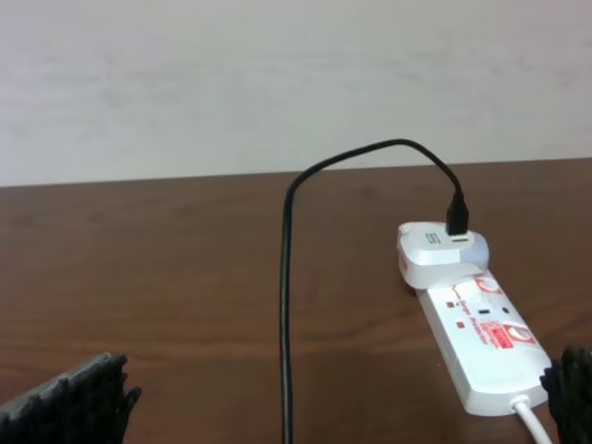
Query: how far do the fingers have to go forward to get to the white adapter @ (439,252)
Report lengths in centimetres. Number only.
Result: 23.2
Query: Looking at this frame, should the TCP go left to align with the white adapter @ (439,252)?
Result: No
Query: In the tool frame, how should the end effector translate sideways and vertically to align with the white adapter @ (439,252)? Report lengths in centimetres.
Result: 8.6 to the right / 8.1 down
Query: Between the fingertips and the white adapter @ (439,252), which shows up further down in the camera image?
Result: The fingertips
